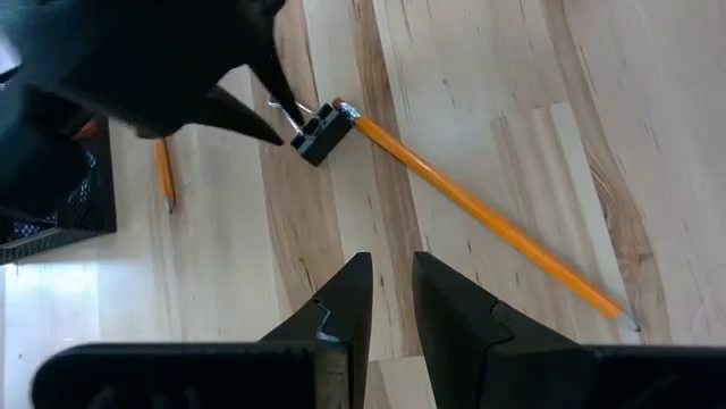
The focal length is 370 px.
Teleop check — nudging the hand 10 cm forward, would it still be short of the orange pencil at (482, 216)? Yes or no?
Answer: no
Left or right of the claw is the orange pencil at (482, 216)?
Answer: right
